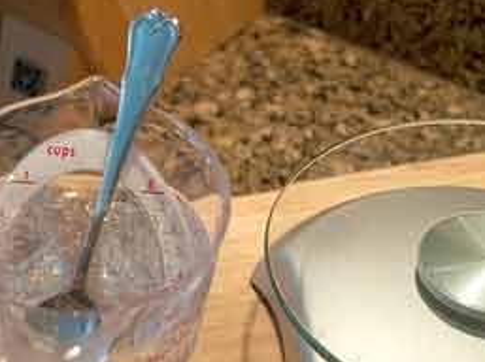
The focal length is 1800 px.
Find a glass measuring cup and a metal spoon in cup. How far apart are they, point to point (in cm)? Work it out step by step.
Glass measuring cup: pixel (40, 240), depth ≈ 71.2 cm
Metal spoon in cup: pixel (133, 108), depth ≈ 65.4 cm
Difference across the image ≈ 5.8 cm
Depth difference = 71.2 − 65.4 = 5.8 cm
Total distance = √(difference across the image² + depth difference²) = √(5.8² + 5.8²) = 8.2 cm
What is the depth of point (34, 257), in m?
0.70
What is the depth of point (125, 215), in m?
0.71
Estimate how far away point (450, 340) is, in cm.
68.9
